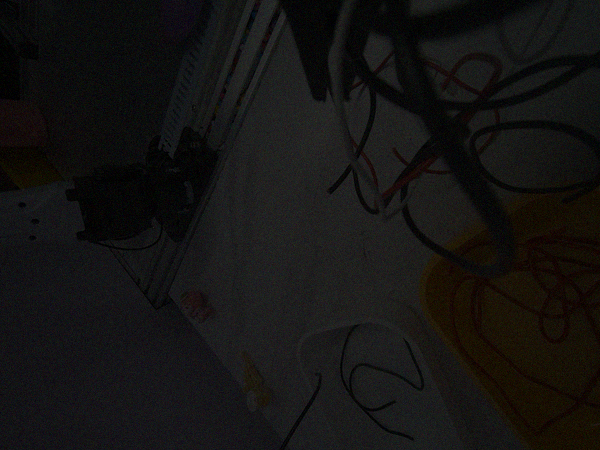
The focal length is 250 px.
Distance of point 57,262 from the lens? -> 612 mm
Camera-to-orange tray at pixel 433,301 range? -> 223 mm
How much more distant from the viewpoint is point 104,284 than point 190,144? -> 202 mm
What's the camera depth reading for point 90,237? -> 360 mm
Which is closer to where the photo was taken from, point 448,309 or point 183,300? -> point 448,309
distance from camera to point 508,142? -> 208 mm
